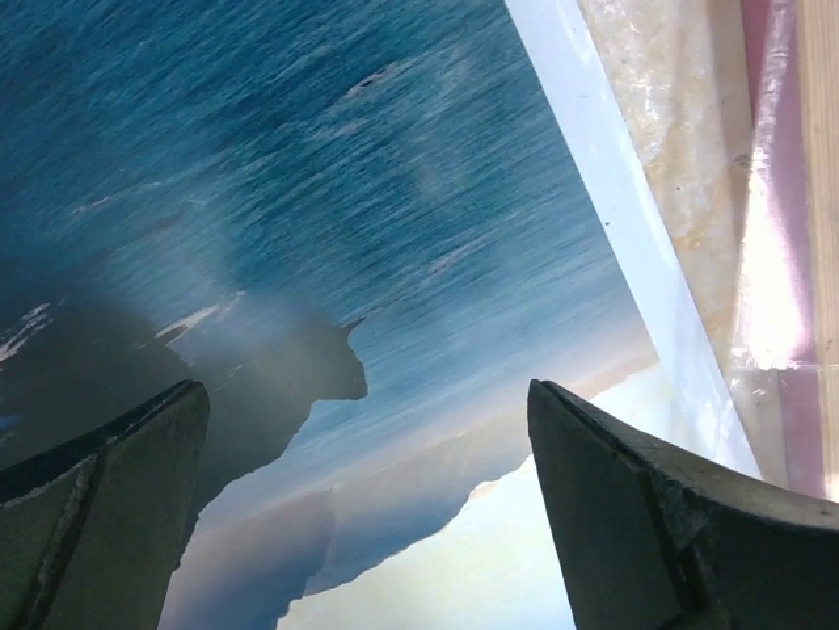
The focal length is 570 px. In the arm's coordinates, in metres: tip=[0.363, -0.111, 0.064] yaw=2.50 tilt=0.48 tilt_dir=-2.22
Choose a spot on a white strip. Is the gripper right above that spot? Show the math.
White strip: pixel (551, 26)
Going straight down, the gripper lands at: (365, 325)
Offset right in the image ~ 0.050 m
Offset up in the image ~ 0.090 m
Image right, in the arm's axes = (cos(yaw), sin(yaw)) = (cos(2.50), sin(2.50)) = (-0.801, 0.598)
Image up, in the arm's axes = (-sin(yaw), cos(yaw)) = (-0.598, -0.801)
Move = offset right * image right + offset up * image up = 0.050 * (-0.801, 0.598) + 0.090 * (-0.598, -0.801) = (-0.094, -0.042) m
New position = tip + move = (0.363, -0.111) + (-0.094, -0.042) = (0.269, -0.153) m
Distance to move = sqrt((-0.094)**2 + (-0.042)**2) = 0.103 m
Lined up (within 0.02 m)? 0.103 >= 0.02, so no
